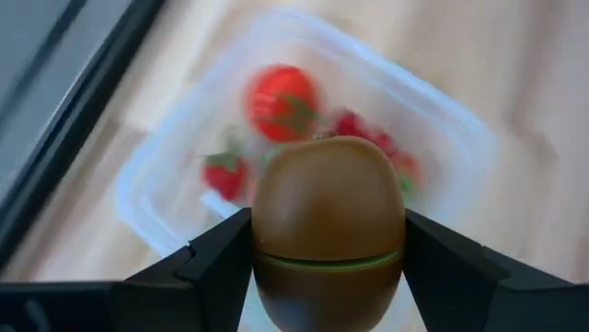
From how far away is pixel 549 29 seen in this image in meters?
0.281

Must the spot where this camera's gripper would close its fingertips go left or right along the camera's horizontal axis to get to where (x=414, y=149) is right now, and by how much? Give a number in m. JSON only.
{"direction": "right", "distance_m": 0.092}

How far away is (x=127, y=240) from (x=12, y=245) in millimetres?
103

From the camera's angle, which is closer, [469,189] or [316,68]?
[469,189]

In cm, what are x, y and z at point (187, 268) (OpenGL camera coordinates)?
(-2.3, -2.1, -6.3)

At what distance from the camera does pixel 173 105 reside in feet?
0.946

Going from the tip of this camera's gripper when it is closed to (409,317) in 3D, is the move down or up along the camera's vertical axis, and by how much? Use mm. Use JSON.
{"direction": "down", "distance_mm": 92}

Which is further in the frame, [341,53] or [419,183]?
[341,53]

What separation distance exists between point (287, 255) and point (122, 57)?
31.1 cm

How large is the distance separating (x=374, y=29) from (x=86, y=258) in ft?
1.110

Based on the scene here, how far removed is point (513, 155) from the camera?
0.252 meters

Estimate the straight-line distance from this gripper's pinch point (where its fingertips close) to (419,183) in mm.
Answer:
170

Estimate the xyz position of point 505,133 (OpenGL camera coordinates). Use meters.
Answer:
(0.182, 0.033, -0.258)

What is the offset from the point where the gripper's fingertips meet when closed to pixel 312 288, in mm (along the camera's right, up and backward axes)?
(-5, -18, 15)

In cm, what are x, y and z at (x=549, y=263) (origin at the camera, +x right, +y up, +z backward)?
(19.6, -7.1, -22.8)

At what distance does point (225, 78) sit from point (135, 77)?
94 mm

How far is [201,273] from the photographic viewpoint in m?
0.062

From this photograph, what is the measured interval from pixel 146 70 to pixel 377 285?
12.02 inches

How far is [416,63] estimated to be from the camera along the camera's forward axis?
0.282 meters

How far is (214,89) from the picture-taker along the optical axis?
0.290 meters

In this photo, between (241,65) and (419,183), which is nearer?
(419,183)

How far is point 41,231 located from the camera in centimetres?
26.4

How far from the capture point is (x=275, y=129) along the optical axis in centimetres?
22.7

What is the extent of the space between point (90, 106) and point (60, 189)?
8.5 centimetres

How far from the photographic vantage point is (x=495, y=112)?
0.264 metres
